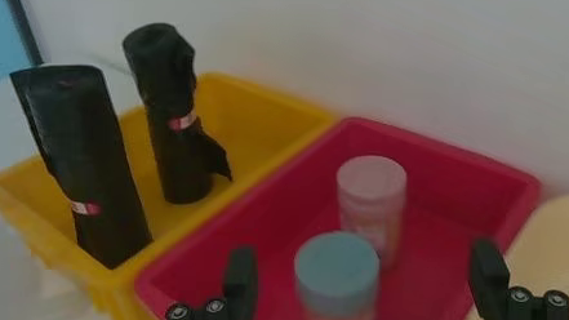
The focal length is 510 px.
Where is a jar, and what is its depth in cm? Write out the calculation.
Position in the image: (336, 265)
Edges: (301, 298), (376, 298)
Apparent size = 376 − 301 = 75 px
True size ≈ 4.3 cm
Depth = focal length × true size / apparent size = 510 × 4.3 / 75 = 29.2 cm
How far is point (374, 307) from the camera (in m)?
0.30
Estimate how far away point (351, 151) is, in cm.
46.3
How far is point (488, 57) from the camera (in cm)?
37.5
